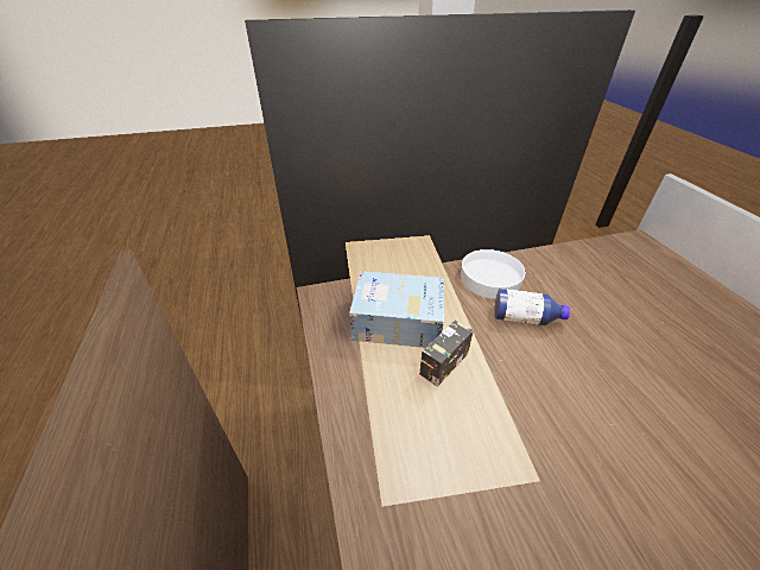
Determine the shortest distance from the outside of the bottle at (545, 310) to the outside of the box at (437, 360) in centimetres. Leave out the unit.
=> 10.8
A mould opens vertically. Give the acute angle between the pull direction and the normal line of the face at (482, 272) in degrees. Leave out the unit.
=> 0
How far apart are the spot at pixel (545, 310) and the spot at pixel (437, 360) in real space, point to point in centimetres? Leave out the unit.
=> 28.0
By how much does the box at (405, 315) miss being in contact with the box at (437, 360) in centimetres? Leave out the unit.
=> 0.7
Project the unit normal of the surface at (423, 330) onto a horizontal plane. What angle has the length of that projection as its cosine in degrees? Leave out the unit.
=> 0
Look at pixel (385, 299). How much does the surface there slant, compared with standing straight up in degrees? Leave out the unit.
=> 90
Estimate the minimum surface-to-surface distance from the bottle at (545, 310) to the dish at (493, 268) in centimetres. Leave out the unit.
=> 1.9
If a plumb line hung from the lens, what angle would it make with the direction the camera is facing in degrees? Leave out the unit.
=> 50
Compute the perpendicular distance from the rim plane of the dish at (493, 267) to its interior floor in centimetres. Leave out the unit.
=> 2.8
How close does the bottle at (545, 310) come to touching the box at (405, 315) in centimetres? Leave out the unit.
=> 11.9
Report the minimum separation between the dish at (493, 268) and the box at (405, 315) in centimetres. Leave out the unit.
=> 9.3
